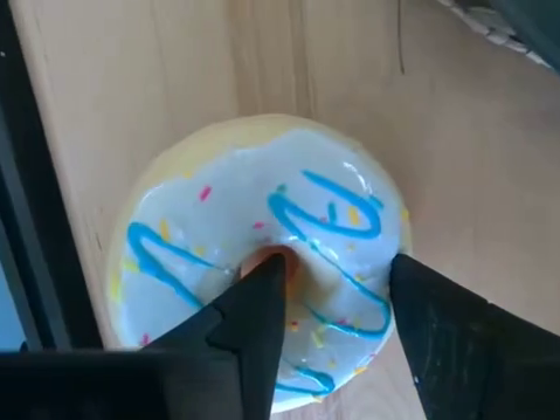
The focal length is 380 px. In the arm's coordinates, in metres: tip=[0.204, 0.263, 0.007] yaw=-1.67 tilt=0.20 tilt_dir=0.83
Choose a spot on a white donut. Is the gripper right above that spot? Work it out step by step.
White donut: pixel (211, 219)
Spot straight below the gripper: (347, 276)
Gap right in the image ≈ -0.032 m
Gap up in the image ≈ 0.020 m
Image right, in the arm's axes = (cos(yaw), sin(yaw)) = (cos(-1.67), sin(-1.67)) = (-0.099, -0.995)
Image up, in the arm's axes = (-sin(yaw), cos(yaw)) = (0.995, -0.099)
Move = gap right * image right + gap up * image up = -0.032 * (-0.099, -0.995) + 0.020 * (0.995, -0.099) = (0.023, 0.030) m
New position = tip + move = (0.204, 0.263) + (0.023, 0.030) = (0.227, 0.293) m
Distance to move = sqrt(0.023^2 + 0.030^2) = 0.038 m
Lined up (within 0.02 m)? 0.038 >= 0.02, so no
